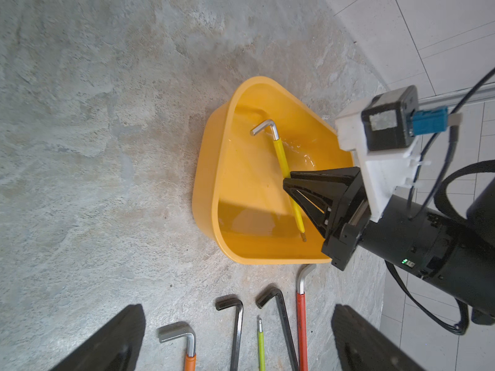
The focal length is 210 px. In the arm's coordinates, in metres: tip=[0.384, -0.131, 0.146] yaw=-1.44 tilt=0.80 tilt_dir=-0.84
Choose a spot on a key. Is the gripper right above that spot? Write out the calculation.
Key: pixel (282, 157)
Going straight down, the gripper lands at: (148, 246)
Gap right in the image: about 0.158 m
Gap up in the image: about 0.087 m
Image right, in the arm's axes = (cos(yaw), sin(yaw)) = (cos(-1.44), sin(-1.44)) = (0.130, -0.991)
Image up, in the arm's axes = (-sin(yaw), cos(yaw)) = (0.991, 0.130)
Move = gap right * image right + gap up * image up = 0.158 * (0.130, -0.991) + 0.087 * (0.991, 0.130) = (0.107, -0.145) m
New position = tip + move = (0.384, -0.131) + (0.107, -0.145) = (0.491, -0.276) m
Distance to move = sqrt(0.107^2 + (-0.145)^2) = 0.180 m
Lined up (within 0.02 m)? 0.180 >= 0.02, so no
